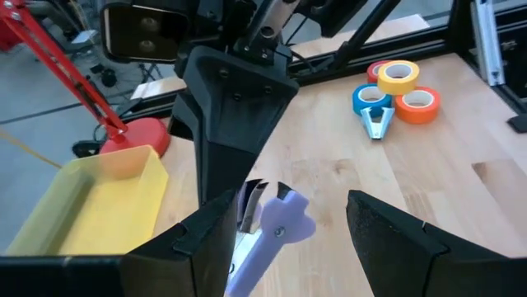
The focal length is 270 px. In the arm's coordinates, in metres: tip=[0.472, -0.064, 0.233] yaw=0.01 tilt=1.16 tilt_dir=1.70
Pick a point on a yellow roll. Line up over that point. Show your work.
Yellow roll: at (398, 71)
Going straight down, the gripper lands at: (292, 203)
Offset right in the image ≈ 0.168 m
Offset up in the image ≈ 0.340 m
Image right, in the arm's axes = (cos(yaw), sin(yaw)) = (cos(0.01), sin(0.01)) = (1.000, 0.010)
Image up, in the arm's axes = (-sin(yaw), cos(yaw)) = (-0.010, 1.000)
Move = offset right · image right + offset up · image up = 0.168 · (1.000, 0.010) + 0.340 · (-0.010, 1.000) = (0.165, 0.342) m
New position = tip + move = (0.472, -0.064) + (0.165, 0.342) = (0.637, 0.278) m
Length of the move = √(0.165² + 0.342²) = 0.380 m
Lined up already (within 0.02 m)? 0.380 ≥ 0.02, so no
